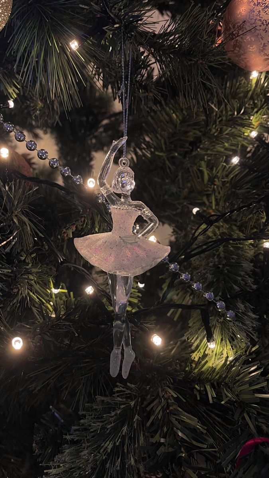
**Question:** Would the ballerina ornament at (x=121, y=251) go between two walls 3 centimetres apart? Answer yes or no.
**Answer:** No.

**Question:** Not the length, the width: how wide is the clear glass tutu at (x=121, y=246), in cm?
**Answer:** About 5.2 centimetres, judging by the image.

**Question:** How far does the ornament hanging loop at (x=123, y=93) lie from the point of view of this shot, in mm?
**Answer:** Close to 379 millimetres.

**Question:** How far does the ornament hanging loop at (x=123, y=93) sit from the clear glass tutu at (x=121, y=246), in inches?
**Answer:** They're about 3.6 inches apart.

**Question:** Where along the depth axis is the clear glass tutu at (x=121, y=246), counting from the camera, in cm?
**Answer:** Looks like 35.9 centimetres.

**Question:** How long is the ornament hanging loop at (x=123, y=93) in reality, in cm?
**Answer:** That's around 8.7 centimetres.

